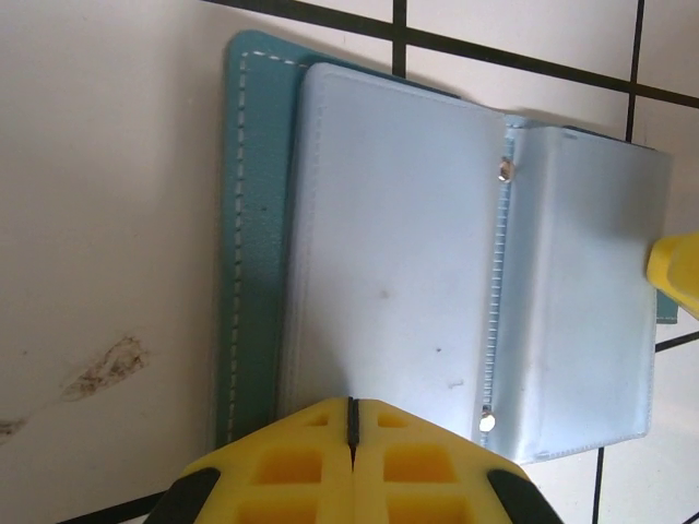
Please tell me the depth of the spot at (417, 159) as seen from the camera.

9.4 centimeters

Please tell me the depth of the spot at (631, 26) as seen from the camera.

14.4 centimeters

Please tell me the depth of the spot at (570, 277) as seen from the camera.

12.4 centimeters

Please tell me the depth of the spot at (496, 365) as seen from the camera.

12.3 centimeters

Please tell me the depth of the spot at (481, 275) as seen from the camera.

10.7 centimeters

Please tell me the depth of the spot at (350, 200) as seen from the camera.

8.8 centimeters

